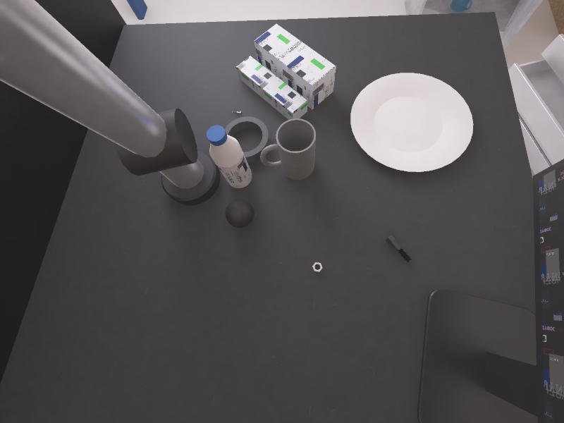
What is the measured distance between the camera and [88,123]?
0.292 metres

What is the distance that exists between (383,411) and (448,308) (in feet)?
0.636

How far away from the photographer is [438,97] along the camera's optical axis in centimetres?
58.2

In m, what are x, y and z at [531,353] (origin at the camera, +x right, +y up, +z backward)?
(0.389, -0.222, -0.423)

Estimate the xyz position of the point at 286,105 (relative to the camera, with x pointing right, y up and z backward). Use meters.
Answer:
(0.010, 0.227, -0.579)

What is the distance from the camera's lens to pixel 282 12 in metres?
1.716

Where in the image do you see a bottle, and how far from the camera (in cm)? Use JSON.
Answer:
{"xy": [228, 157], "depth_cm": 45.9}

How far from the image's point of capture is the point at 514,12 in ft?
4.963

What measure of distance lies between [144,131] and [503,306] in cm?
61.0

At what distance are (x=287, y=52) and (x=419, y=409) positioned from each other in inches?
27.22

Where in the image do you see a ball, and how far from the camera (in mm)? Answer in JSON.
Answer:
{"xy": [239, 213], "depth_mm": 495}

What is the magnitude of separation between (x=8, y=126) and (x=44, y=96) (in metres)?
0.377

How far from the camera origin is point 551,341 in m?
0.310

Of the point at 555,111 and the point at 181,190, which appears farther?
the point at 555,111

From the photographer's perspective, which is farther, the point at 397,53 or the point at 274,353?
the point at 397,53

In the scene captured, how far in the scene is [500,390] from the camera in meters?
0.384

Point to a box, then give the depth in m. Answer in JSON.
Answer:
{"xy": [272, 89], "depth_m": 0.596}

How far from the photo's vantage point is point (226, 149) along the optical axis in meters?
0.449

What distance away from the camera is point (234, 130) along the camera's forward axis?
602 millimetres

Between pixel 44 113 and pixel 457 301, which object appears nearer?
pixel 457 301
